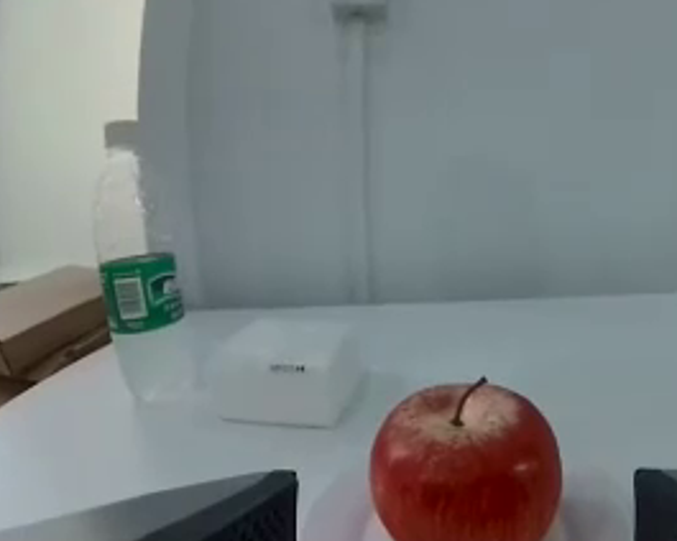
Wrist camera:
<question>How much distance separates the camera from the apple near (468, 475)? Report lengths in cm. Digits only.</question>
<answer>11.2</answer>
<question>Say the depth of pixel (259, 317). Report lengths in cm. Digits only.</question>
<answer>58.3</answer>
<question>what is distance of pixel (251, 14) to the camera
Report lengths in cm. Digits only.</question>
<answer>60.2</answer>
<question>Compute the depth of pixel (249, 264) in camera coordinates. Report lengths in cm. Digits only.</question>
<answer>67.8</answer>
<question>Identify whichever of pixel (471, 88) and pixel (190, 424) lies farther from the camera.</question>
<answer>pixel (471, 88)</answer>
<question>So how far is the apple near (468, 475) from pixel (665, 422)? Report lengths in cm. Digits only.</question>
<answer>20.3</answer>
